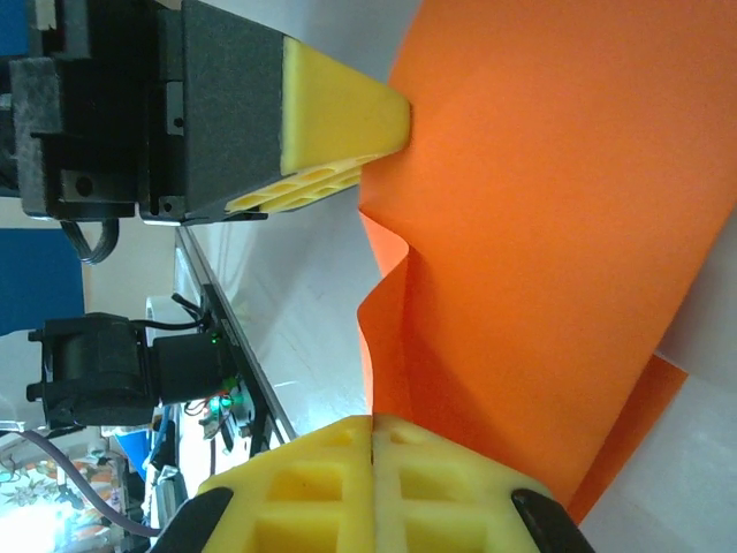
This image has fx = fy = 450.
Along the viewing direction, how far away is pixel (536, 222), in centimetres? 11.3 centimetres or so.
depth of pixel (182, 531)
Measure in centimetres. It's 5.5 centimetres away.
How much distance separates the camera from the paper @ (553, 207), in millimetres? The camera is 110 millimetres from the paper @ (553, 207).
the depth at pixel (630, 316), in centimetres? About 9.9 centimetres.
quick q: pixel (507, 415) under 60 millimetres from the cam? No
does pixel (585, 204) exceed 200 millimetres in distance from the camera No
